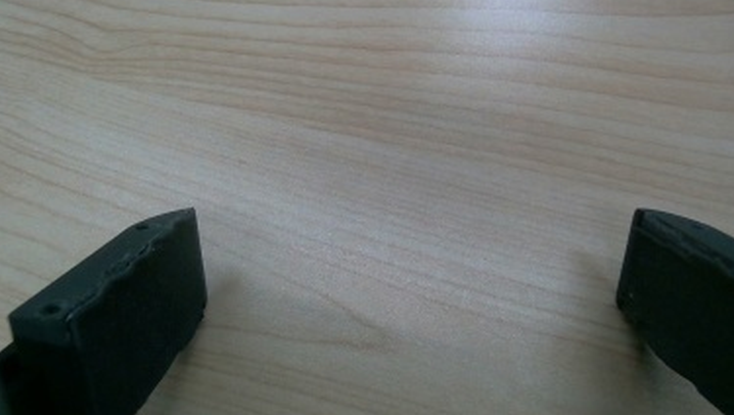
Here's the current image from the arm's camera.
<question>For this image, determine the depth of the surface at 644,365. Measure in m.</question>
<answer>0.091 metres</answer>
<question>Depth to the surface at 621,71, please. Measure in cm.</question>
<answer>12.6 centimetres</answer>
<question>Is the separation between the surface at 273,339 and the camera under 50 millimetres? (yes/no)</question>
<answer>no</answer>
